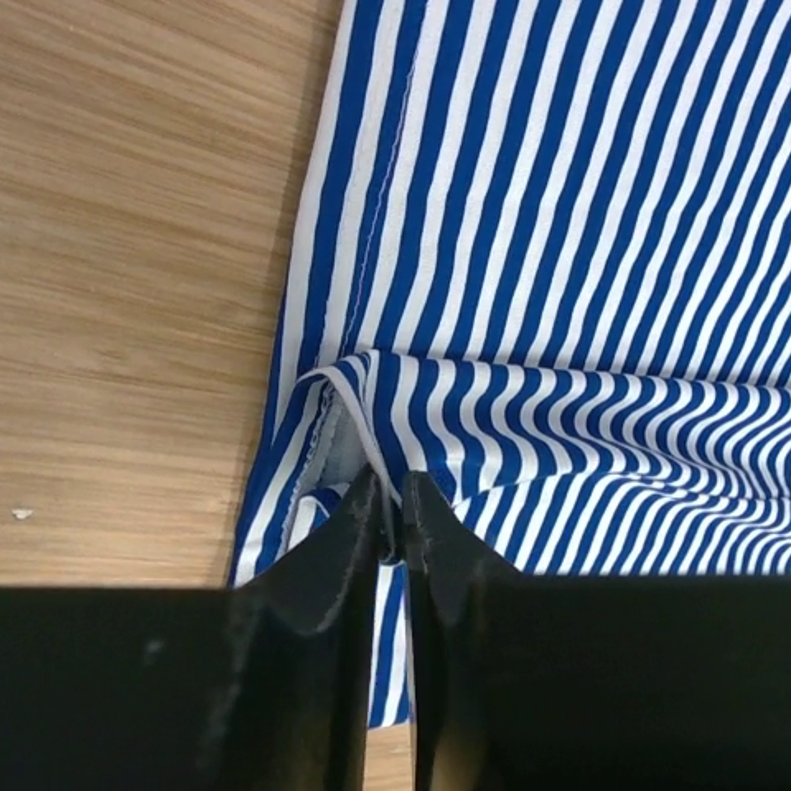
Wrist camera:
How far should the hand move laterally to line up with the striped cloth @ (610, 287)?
About 5.7 centimetres to the right, I think.
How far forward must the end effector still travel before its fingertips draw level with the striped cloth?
It's 4.9 centimetres.
